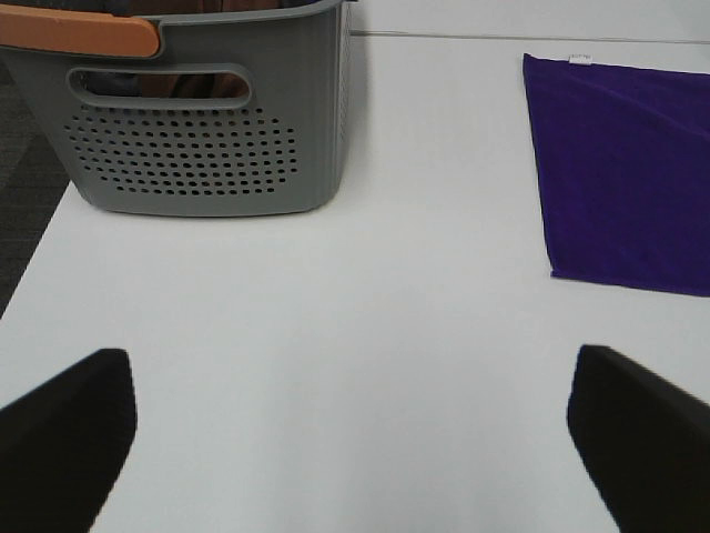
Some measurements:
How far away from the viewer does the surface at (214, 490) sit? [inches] 13
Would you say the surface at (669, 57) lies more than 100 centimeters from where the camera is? no
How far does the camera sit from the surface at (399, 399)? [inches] 15
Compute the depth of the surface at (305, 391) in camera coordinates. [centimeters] 38
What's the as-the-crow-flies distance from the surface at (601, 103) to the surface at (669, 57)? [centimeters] 15
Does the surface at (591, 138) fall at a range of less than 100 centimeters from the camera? yes
